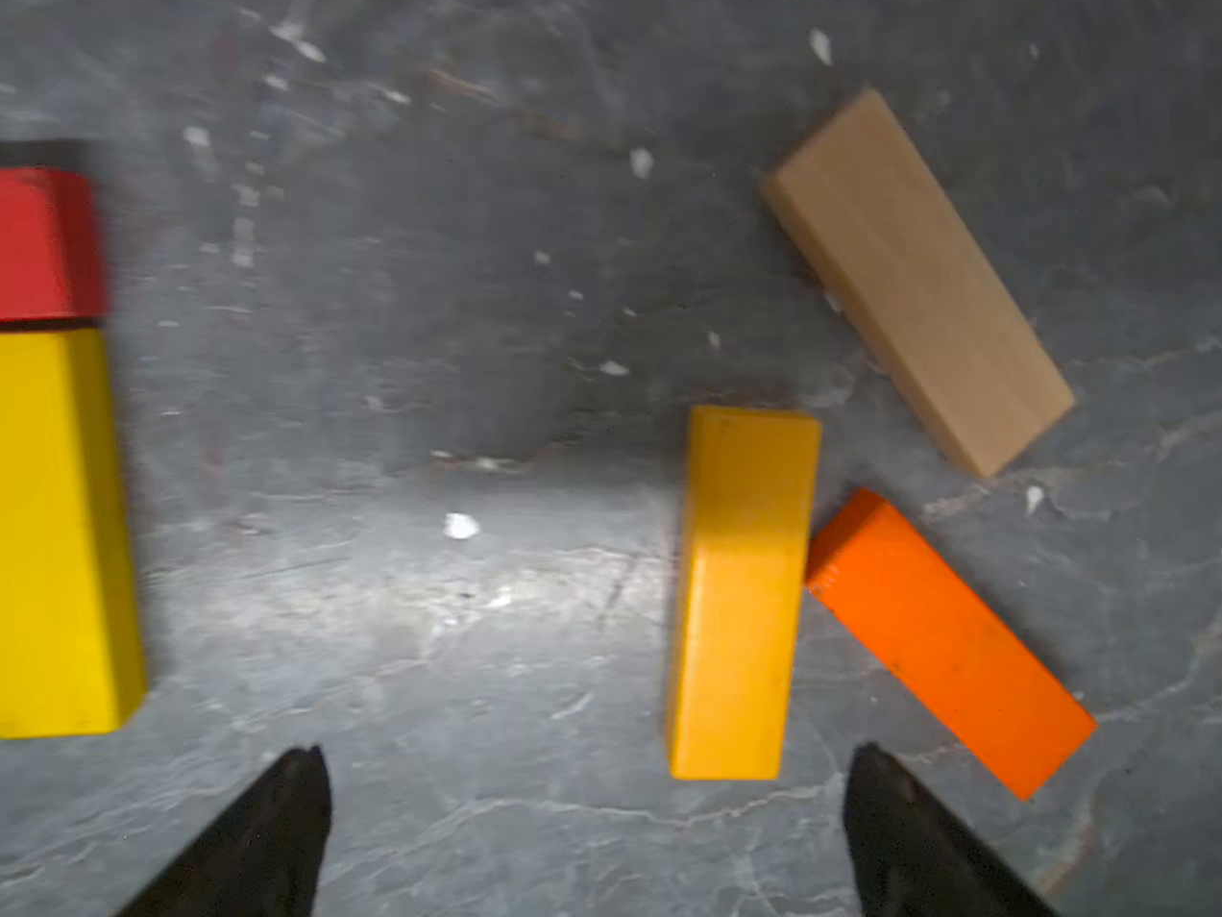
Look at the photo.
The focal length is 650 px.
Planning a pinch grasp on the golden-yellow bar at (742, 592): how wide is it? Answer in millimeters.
My estimate is 32 mm.
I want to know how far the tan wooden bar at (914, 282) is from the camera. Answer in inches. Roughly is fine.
Estimated at 6 in.
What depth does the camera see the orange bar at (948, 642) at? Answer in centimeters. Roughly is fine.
Depth: 17 cm.
